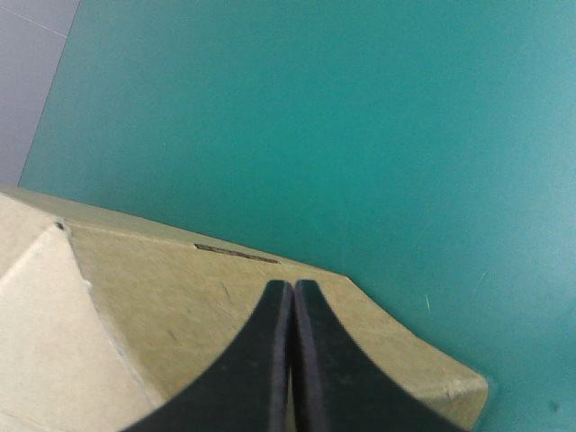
(1) The surface at (x=95, y=127) — depth? Tell me briefly.
Solution: 651 millimeters from the camera.
(2) The surface at (x=366, y=219) — depth? Tell me briefly.
Solution: 302 millimeters from the camera.
(3) The surface at (x=206, y=137) — depth? Tell me briefly.
Solution: 455 millimeters from the camera.
(4) The surface at (x=260, y=39) — depth? Tell me briefly.
Solution: 431 millimeters from the camera.
(5) The surface at (x=191, y=208) — depth? Tell me briefly.
Solution: 444 millimeters from the camera.
(6) The surface at (x=373, y=273) — depth? Tell me briefly.
Solution: 289 millimeters from the camera.
(7) What distance is the surface at (x=138, y=50) from the camera at? Tell me briefly.
Solution: I'd say 609 millimeters.
